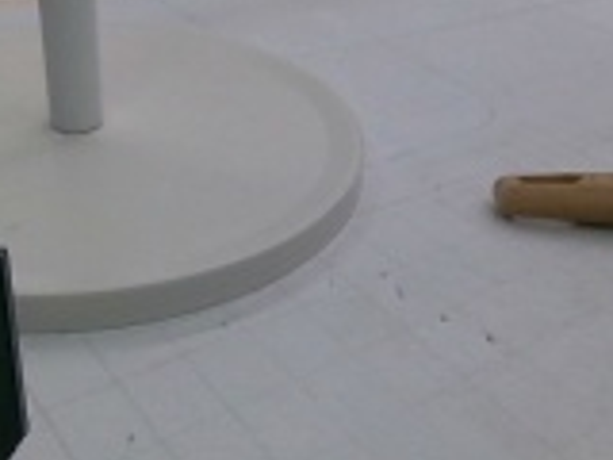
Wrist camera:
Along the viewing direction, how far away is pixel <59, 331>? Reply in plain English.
Maybe 229 mm.
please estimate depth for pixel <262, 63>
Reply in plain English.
Its depth is about 370 mm.
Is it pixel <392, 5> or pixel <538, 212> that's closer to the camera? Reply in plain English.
Looks like pixel <538, 212>.
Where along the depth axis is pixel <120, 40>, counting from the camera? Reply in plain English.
381 mm, roughly.
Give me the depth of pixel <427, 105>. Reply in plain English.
It's roughly 373 mm from the lens.
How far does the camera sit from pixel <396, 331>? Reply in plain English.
240 mm from the camera.
